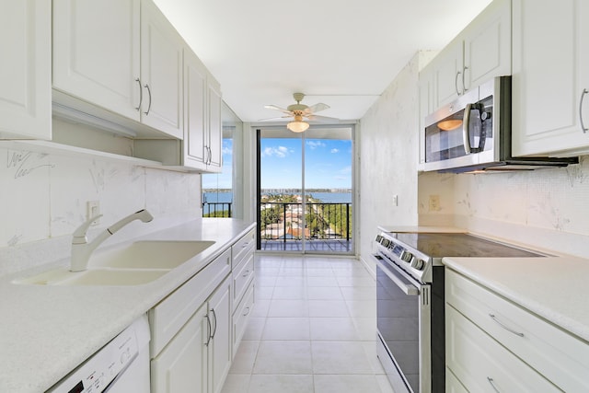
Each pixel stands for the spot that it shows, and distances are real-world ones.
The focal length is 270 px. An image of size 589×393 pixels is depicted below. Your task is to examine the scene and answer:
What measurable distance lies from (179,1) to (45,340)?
202 centimetres

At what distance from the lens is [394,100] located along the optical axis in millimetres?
3068

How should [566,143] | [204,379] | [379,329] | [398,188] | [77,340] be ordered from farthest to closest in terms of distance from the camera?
[398,188]
[379,329]
[204,379]
[566,143]
[77,340]

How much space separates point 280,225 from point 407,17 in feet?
13.5

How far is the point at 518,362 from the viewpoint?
2.82ft

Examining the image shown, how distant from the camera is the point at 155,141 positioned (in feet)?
6.06

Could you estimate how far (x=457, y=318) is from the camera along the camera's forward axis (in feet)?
3.90

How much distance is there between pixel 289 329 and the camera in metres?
2.39

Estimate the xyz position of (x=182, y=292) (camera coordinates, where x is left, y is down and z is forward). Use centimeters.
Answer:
(43, 37, 104)

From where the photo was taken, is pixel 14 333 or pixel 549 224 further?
pixel 549 224

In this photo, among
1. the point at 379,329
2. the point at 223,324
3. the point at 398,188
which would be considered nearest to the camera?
the point at 223,324

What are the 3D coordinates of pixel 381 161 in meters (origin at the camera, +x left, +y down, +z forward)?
(-1.15, -0.46, 3.59)

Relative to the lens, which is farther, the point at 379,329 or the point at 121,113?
the point at 379,329

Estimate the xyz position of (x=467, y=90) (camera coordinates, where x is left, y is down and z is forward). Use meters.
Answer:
(-1.06, -0.64, 1.64)

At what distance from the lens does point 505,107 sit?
1.33 meters

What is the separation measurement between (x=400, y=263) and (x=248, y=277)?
129 centimetres

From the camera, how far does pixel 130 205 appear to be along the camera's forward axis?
175 centimetres

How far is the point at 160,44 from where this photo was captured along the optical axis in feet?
5.02

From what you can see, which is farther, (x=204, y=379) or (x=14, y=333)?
(x=204, y=379)

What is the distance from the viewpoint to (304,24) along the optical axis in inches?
80.4

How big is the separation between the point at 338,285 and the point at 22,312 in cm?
314

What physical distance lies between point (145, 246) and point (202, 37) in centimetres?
172

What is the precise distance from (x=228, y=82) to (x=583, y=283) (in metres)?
3.26
